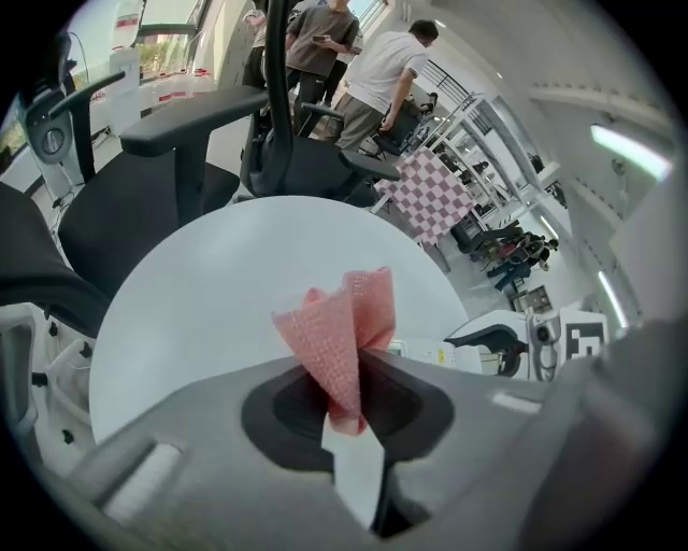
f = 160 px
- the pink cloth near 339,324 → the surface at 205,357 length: 94 mm
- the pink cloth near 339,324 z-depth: 69 mm
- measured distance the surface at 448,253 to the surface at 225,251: 2678 mm
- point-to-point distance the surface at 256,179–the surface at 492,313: 691 mm
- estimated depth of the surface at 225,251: 115 mm
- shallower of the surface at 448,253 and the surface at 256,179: The surface at 256,179
